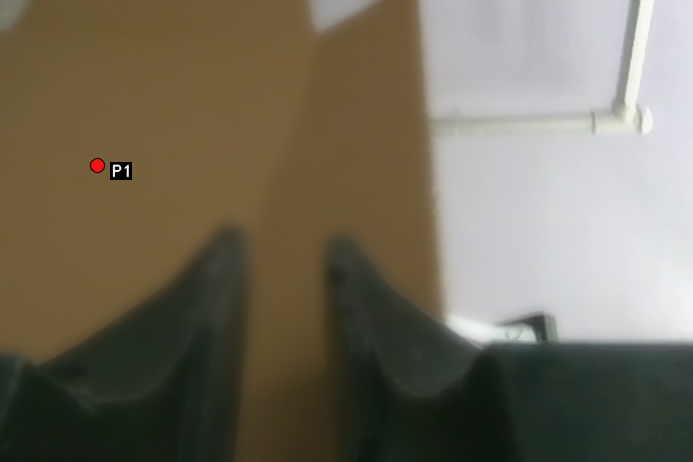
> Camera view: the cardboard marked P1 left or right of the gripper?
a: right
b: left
b
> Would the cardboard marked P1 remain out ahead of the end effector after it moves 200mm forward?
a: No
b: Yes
a
